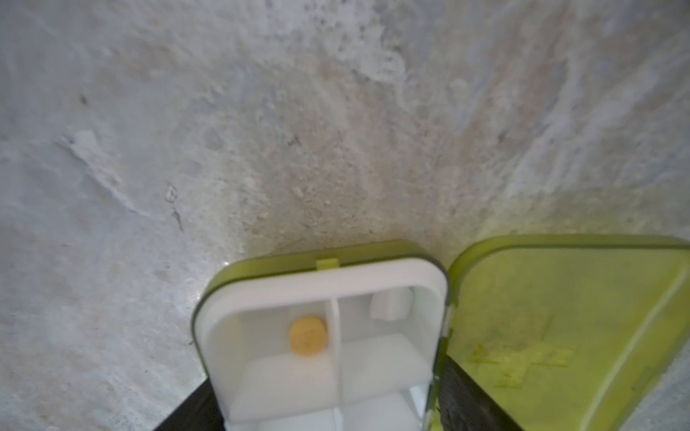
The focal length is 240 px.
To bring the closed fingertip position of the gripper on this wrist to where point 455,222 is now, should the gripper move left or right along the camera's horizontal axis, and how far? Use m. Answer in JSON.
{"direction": "right", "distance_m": 0.037}

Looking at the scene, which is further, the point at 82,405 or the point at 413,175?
the point at 82,405

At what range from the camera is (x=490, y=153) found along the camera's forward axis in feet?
0.224

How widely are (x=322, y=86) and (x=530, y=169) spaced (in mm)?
63

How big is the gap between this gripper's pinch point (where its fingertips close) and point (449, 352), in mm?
45

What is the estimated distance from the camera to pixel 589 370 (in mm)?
101

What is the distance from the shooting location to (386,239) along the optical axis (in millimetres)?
78

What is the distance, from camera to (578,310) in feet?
0.290

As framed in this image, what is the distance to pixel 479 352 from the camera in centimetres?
9.6

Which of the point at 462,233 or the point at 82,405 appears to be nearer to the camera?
the point at 462,233

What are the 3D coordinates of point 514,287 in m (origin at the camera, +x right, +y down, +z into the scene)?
(0.063, 0.019, 0.084)

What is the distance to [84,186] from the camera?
7.0 centimetres

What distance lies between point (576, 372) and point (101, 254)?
0.185m

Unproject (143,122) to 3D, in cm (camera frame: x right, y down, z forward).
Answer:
(-5.0, -2.6, 6.3)

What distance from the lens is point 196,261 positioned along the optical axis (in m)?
0.079

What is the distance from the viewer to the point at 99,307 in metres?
0.086

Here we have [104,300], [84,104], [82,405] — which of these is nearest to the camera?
[84,104]

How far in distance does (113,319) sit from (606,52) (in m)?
0.166

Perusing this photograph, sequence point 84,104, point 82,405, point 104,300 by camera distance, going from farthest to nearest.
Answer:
point 82,405
point 104,300
point 84,104

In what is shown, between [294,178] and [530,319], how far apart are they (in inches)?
3.85

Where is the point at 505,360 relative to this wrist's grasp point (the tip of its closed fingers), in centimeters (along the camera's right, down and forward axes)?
(6.9, -0.1, 0.2)

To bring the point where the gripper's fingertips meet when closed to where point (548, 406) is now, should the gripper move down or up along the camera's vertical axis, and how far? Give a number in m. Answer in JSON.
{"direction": "down", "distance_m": 0.024}

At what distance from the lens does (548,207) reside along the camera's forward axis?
7.5cm

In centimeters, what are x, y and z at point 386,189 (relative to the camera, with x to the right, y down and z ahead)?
(1.5, -1.1, 7.1)

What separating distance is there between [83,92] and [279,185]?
52mm

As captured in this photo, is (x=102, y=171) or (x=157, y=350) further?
(x=157, y=350)

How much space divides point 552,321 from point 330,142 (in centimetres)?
10.2
